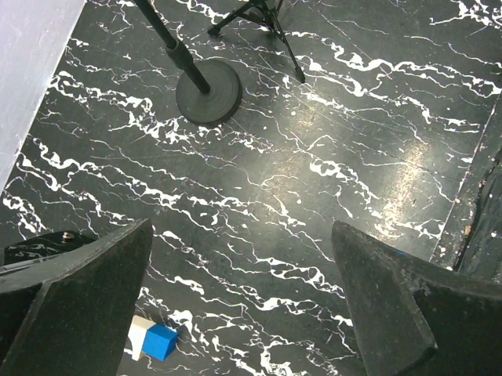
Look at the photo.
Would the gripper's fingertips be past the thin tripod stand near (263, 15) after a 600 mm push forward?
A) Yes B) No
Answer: A
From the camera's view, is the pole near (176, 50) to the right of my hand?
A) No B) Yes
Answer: A
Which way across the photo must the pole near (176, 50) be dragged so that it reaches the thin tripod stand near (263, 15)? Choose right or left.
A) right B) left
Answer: A
